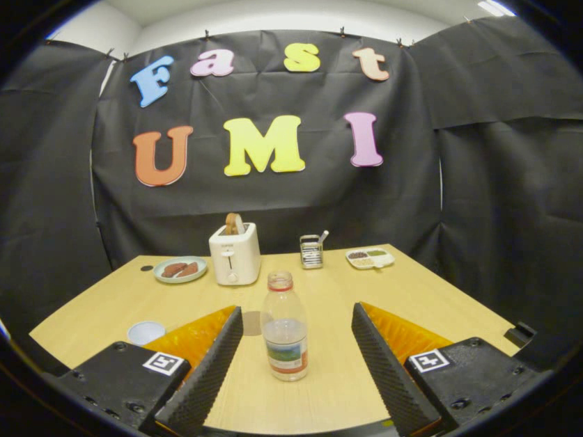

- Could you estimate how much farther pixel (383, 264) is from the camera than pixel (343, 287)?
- approximately 3.5 inches
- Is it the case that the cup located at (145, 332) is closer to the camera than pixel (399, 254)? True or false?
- true
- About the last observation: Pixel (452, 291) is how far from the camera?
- approximately 18.4 inches
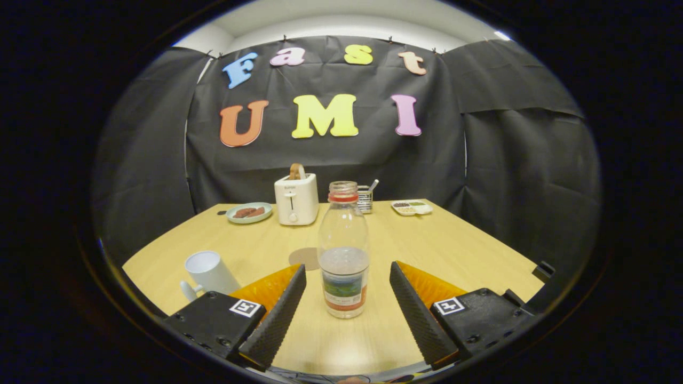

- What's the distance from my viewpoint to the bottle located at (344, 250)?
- approximately 6.5 inches
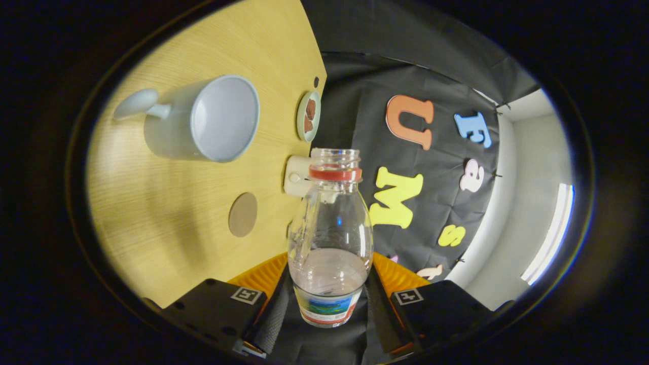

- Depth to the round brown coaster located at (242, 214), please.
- approximately 12.7 inches
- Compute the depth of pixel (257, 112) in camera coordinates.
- approximately 4.9 inches
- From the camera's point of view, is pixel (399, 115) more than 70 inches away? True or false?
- false
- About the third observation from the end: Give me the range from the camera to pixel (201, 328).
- approximately 4.2 inches
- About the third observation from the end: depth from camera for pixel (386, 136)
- approximately 36.7 inches
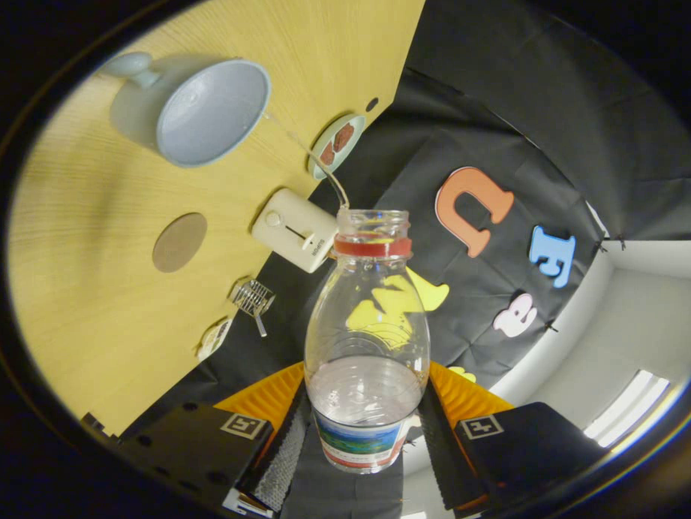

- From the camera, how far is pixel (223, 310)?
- approximately 28.6 inches
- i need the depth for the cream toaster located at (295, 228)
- approximately 17.8 inches
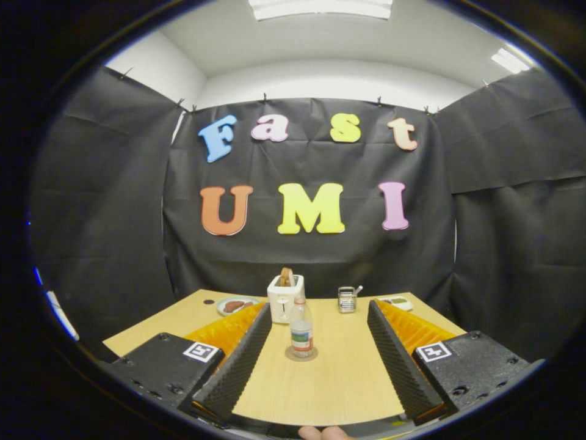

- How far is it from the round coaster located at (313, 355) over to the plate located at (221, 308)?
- approximately 17.9 inches
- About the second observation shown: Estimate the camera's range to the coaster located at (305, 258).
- approximately 14.3 inches
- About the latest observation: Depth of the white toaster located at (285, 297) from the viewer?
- approximately 24.7 inches
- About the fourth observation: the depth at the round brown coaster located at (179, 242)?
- approximately 12.3 inches
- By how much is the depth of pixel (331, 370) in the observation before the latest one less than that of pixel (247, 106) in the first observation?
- 31.6 inches
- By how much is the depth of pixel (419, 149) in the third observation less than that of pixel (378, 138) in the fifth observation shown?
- 9.8 inches
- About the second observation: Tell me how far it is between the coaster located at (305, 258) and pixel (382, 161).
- approximately 26.6 inches
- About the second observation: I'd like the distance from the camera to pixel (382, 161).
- approximately 33.8 inches
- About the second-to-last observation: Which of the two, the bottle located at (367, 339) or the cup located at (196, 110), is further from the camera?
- the cup
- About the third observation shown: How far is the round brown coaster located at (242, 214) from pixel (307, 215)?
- approximately 11.4 inches
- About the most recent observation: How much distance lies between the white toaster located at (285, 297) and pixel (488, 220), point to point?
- approximately 42.3 inches
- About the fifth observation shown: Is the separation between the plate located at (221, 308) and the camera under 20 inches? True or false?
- false
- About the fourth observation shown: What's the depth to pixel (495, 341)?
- approximately 37.5 inches
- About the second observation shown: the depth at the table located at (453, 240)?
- approximately 16.2 inches
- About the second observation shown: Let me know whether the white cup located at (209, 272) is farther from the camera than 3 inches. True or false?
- true
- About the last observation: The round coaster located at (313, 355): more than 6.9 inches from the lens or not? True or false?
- true
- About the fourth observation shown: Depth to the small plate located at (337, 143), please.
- approximately 21.5 inches
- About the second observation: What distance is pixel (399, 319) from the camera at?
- approximately 7.5 inches
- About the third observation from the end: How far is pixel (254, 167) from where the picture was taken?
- approximately 13.4 inches
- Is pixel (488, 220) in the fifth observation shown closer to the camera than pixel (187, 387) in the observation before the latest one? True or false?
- true
